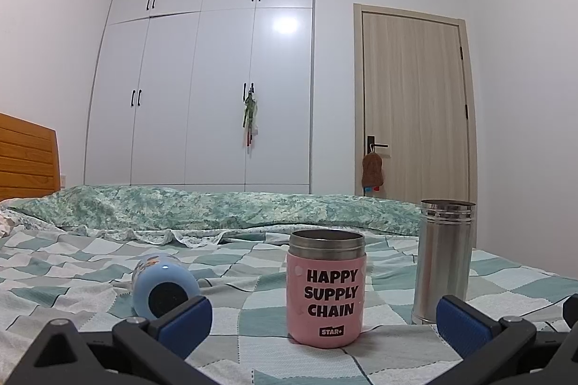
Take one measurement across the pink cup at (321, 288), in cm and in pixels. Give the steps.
Actual span ~ 7.6 cm
Endpoints: (286, 288), (364, 289)
Span in the image = sqrt((364 - 286)**2 + (289 - 288)**2) = 78 px
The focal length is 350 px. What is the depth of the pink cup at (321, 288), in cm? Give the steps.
Distance = focal length * actual span / span in the image = 350 * 7.6 / 78 = 34.1 cm
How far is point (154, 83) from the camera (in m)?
2.218
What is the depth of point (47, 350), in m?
0.067
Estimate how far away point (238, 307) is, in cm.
45.3
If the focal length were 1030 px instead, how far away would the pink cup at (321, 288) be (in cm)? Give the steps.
Distance = focal length * actual span / span in the image = 1030 * 7.6 / 78 = 100.4 cm
